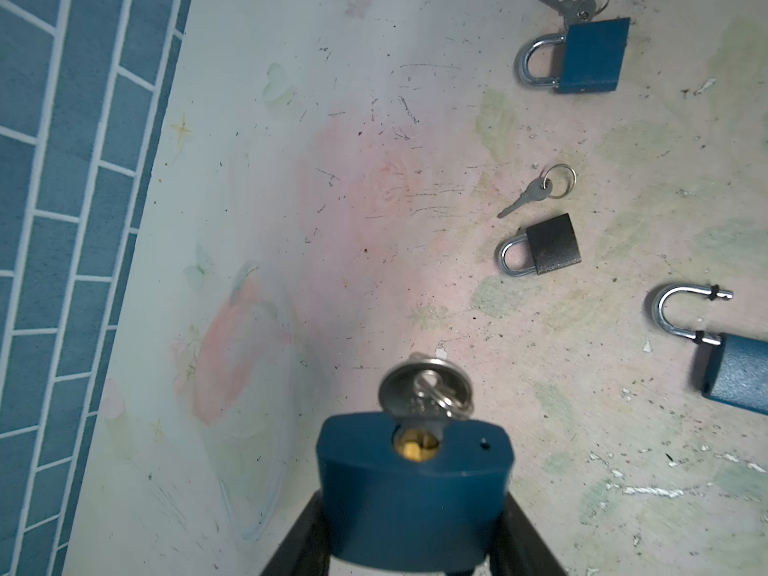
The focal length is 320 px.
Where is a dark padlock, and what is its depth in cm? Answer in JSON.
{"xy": [550, 237], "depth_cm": 21.8}
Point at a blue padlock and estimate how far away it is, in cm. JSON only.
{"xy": [595, 41], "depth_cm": 20.5}
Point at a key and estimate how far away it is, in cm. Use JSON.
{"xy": [537, 192], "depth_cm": 23.0}
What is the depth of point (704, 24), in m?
0.195
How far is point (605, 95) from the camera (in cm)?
21.4
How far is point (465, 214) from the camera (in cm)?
25.0
